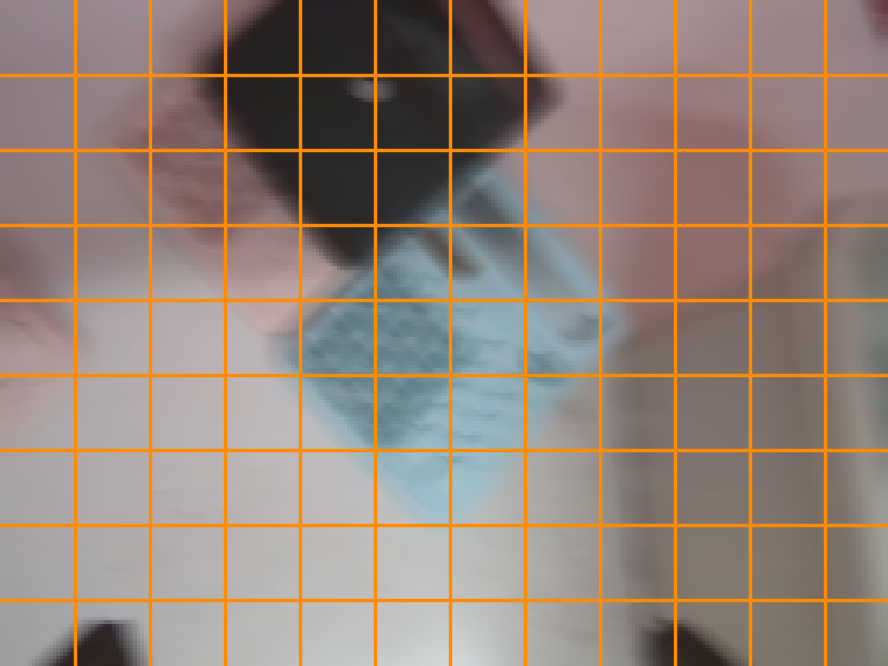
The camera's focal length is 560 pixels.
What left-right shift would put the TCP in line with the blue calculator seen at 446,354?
right by 3.2cm
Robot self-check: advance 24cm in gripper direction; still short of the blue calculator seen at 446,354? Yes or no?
no
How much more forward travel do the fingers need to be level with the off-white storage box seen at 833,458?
9.9cm
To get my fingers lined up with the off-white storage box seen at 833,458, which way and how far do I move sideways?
right by 16.3cm
